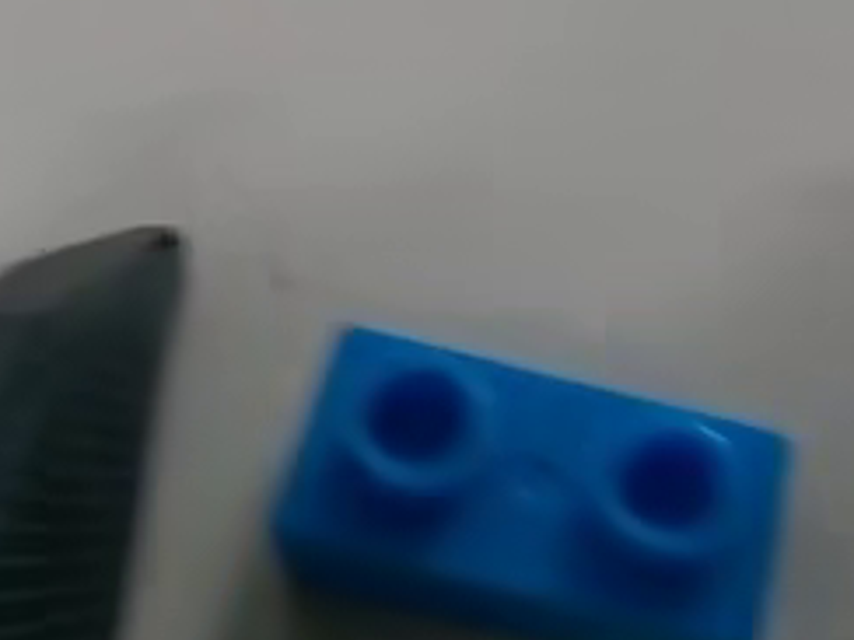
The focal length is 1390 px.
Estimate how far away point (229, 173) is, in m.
0.108
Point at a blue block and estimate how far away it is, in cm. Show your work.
Pixel: (474, 491)
Opposite edges: (298, 447), (770, 565)
Apparent size = √((770 - 298)² + (565 - 447)²) = 487 px
Actual size ≈ 3.0 cm
Distance = focal length · actual size / apparent size = 1390 · 3.0 / 487 = 8.6 cm
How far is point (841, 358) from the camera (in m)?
0.100
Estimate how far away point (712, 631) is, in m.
0.082
